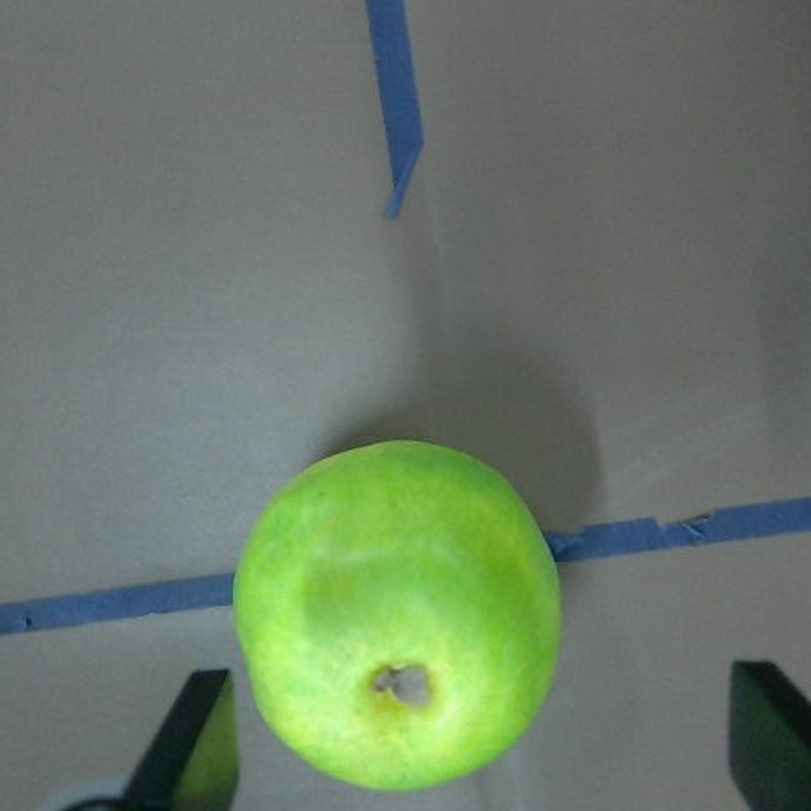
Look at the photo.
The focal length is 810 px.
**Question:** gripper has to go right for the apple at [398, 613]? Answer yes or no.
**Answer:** no

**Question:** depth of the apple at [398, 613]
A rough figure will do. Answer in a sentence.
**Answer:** As far as I can tell, the apple at [398, 613] is 17 centimetres from the camera.

